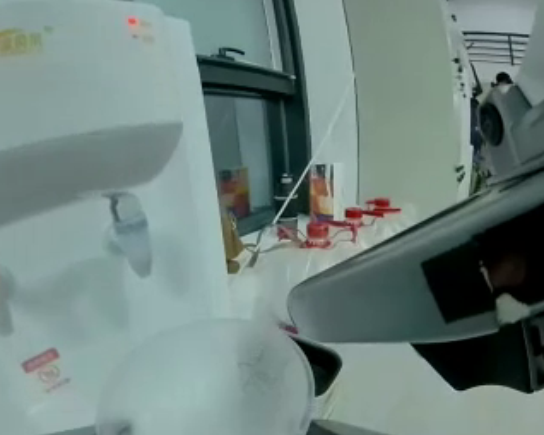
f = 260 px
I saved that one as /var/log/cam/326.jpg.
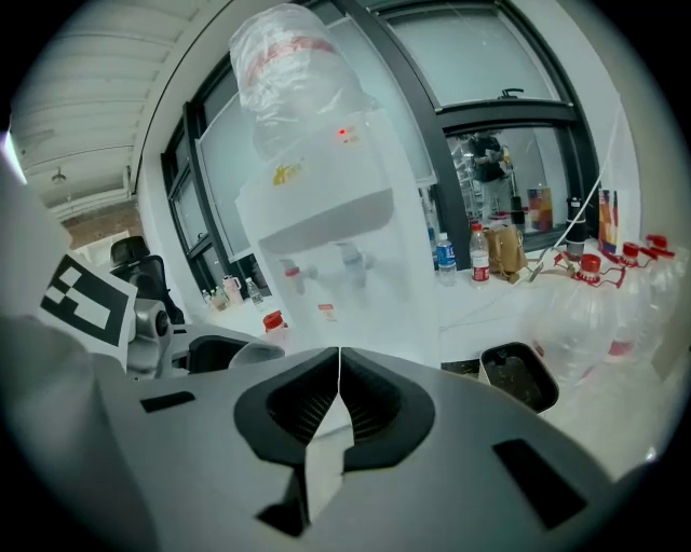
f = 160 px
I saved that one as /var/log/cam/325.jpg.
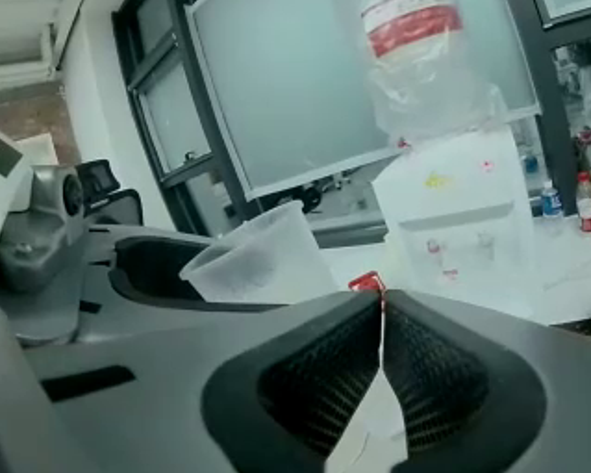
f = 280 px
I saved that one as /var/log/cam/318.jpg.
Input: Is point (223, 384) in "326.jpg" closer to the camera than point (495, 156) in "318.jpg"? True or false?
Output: true
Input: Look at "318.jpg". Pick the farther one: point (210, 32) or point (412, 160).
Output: point (210, 32)
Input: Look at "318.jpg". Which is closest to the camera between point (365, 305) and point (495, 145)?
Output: point (365, 305)
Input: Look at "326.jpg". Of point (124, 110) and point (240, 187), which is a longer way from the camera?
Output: point (240, 187)
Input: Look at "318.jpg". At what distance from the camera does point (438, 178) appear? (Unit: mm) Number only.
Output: 459
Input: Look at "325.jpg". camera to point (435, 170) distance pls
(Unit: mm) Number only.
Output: 567
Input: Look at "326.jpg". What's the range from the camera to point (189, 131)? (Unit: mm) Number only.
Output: 217
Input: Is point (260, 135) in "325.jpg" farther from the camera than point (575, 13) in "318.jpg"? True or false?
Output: false
